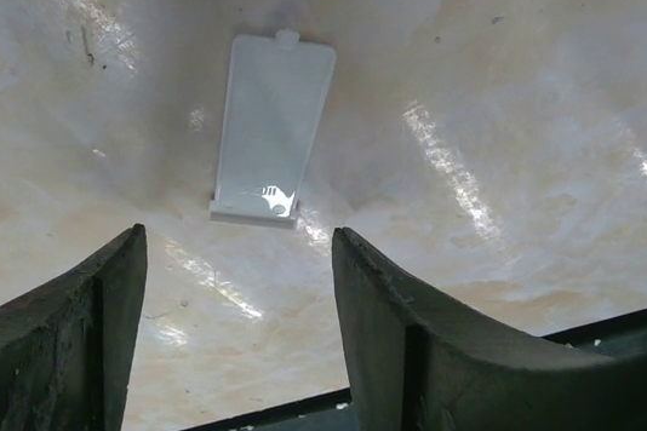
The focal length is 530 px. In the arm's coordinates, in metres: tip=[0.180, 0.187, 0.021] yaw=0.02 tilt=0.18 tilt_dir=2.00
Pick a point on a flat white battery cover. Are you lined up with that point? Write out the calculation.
Flat white battery cover: pixel (275, 128)
Going straight down, the gripper lands at: (241, 207)
Offset right in the image ≈ 0.010 m
Offset up in the image ≈ 0.031 m
Image right, in the arm's axes = (cos(yaw), sin(yaw)) = (cos(0.02), sin(0.02)) = (1.000, 0.020)
Image up, in the arm's axes = (-sin(yaw), cos(yaw)) = (-0.020, 1.000)
Move = offset right × image right + offset up × image up = 0.010 × (1.000, 0.020) + 0.031 × (-0.020, 1.000) = (0.009, 0.031) m
New position = tip + move = (0.180, 0.187) + (0.009, 0.031) = (0.189, 0.218) m
Length of the move = √(0.009² + 0.031²) = 0.032 m
Lined up (within 0.02 m)? 0.032 ≥ 0.02, so no
